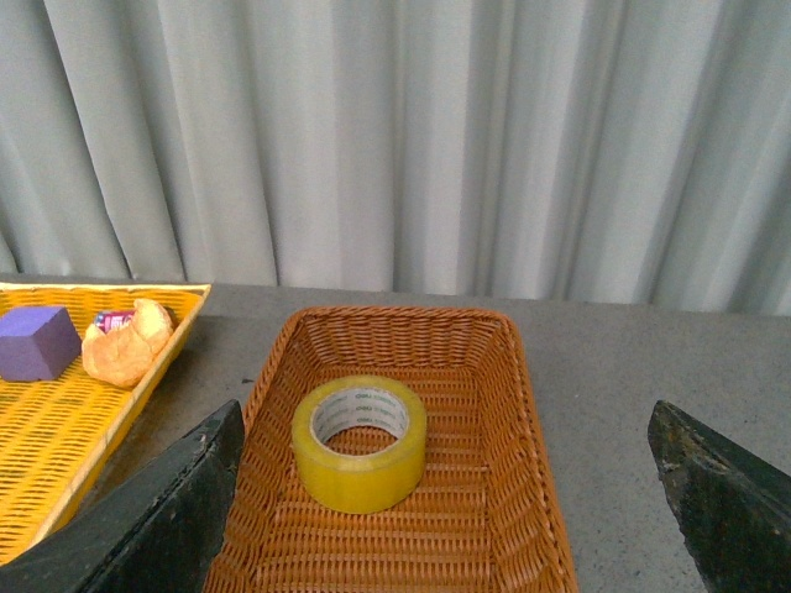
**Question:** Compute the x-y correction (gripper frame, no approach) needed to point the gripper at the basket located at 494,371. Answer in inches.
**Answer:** right: 3.5 inches; down: 9.3 inches

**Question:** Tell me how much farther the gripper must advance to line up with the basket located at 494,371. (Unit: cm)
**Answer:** around 31.5 centimeters

